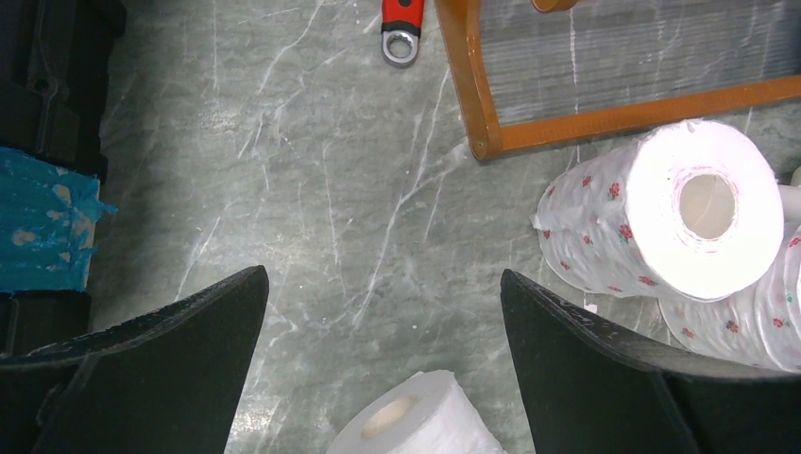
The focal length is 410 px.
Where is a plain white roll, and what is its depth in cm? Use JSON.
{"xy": [657, 219], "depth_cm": 24.1}
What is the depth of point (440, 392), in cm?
25.4
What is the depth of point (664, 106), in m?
0.356
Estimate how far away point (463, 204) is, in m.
0.345
